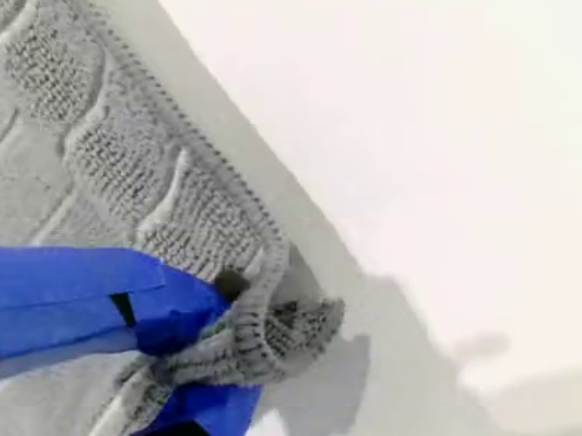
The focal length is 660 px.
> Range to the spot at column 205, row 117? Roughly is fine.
about 17 cm
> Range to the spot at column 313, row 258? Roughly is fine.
about 16 cm
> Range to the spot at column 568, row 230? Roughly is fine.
about 13 cm
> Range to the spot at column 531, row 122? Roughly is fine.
about 13 cm
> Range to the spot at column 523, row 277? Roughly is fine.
about 14 cm
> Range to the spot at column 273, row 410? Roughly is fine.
about 17 cm
